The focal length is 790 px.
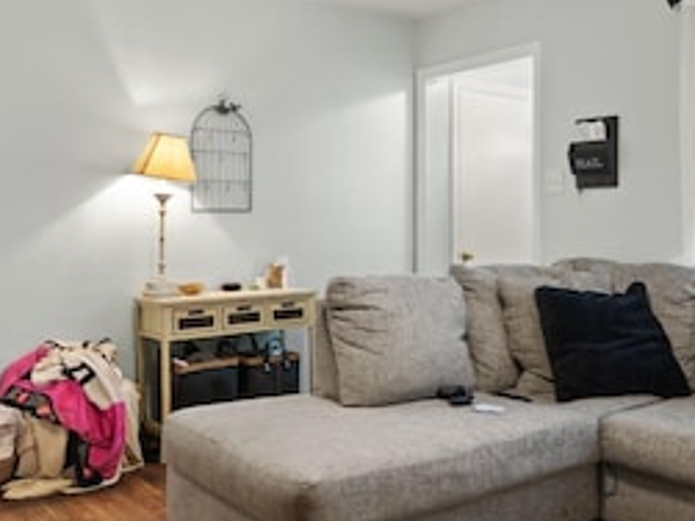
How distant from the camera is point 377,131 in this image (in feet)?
17.0

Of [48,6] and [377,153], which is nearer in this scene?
[48,6]

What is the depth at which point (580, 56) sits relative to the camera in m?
4.11

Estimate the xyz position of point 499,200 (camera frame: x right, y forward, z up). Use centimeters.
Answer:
(113, 560, 43)

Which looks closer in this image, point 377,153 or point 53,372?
point 53,372

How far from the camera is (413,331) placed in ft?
9.62

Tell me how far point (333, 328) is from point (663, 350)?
129cm

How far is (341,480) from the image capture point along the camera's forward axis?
2111 mm

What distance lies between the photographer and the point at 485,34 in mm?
4729

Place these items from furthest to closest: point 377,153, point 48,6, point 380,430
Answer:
point 377,153 > point 48,6 > point 380,430

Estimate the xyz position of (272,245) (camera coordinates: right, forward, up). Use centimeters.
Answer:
(-41, 482, 10)

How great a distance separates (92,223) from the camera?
14.0 ft

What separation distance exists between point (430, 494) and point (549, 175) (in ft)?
8.33

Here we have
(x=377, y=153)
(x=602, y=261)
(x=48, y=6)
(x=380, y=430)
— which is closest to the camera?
(x=380, y=430)

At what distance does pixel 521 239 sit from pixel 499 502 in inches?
136

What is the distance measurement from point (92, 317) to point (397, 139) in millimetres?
2189

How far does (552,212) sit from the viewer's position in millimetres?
4324

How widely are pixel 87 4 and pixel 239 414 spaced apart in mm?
2531

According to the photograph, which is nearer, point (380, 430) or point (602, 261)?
point (380, 430)

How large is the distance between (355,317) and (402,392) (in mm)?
319

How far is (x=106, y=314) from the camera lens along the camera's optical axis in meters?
4.32

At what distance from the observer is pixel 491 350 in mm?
3185

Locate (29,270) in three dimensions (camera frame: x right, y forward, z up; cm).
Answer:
(-151, 411, -4)
